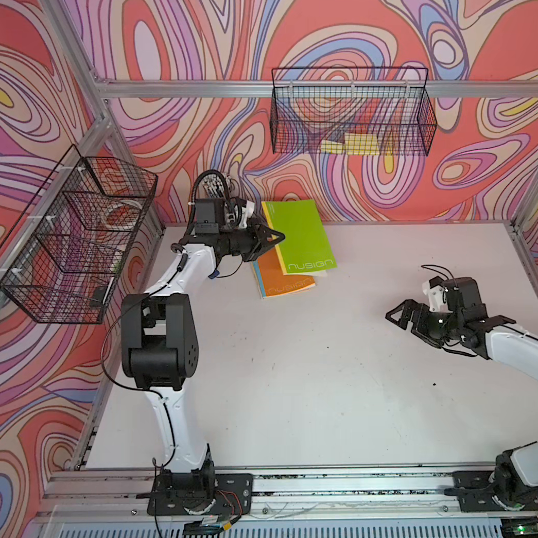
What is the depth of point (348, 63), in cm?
89.4
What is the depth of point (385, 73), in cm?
91.0
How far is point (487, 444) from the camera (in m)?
0.82
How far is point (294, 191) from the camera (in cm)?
116.9
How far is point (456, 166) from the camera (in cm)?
111.0
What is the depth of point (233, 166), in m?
1.10
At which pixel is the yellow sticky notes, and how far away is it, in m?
(366, 144), 0.838 m
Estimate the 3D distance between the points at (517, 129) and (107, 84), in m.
1.04
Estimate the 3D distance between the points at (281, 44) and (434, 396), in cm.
88.5
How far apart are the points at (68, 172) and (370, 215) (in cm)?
82.9
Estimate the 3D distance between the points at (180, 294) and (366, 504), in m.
0.55
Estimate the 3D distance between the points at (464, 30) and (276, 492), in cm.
106.7
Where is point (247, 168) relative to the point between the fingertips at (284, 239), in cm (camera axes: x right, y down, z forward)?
-12.5, -21.6, 17.5
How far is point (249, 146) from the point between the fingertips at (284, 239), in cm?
31.6
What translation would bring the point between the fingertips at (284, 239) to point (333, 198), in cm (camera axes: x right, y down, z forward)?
12.8, -14.2, 27.0
